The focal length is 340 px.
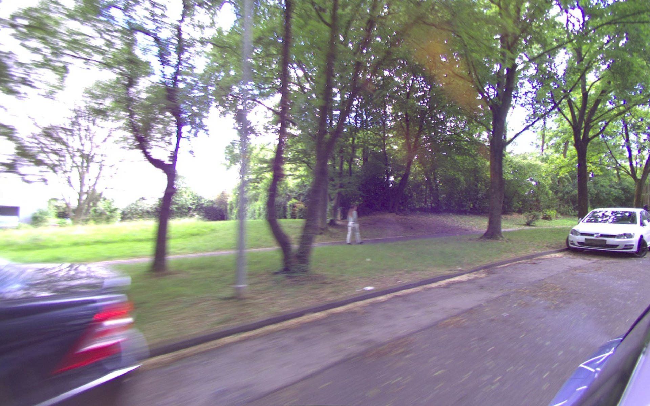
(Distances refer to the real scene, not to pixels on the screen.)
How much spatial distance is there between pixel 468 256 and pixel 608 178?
37.7 metres

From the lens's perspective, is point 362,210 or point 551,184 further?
point 551,184

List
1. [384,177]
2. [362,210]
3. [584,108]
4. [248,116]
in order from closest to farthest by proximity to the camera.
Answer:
[248,116], [584,108], [362,210], [384,177]

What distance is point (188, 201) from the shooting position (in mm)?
45051

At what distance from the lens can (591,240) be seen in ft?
34.3

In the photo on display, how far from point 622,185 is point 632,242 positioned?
39.6 metres

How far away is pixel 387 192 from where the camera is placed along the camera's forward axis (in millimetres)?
26743

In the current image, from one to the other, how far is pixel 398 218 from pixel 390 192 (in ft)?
8.00

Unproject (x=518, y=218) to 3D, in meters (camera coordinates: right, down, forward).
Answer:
(17.31, 1.59, 29.46)

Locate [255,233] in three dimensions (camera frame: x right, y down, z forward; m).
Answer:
(-2.94, 1.48, 15.06)

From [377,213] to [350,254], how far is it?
16.0m

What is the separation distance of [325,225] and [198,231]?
7.24 metres

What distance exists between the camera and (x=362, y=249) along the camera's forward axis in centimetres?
1021

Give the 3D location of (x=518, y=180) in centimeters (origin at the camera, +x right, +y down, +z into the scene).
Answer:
(1814, -164, 3084)

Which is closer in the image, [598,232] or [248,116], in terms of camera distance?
[248,116]

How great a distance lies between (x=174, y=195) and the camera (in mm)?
6979

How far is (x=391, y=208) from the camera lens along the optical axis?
25034 mm

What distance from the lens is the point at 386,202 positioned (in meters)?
27.8

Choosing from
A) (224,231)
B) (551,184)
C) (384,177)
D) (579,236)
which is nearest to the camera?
(579,236)

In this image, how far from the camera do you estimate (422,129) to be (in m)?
25.4

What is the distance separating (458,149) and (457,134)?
13.8ft

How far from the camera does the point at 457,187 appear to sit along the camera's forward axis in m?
29.4

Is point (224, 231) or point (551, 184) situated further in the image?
point (551, 184)
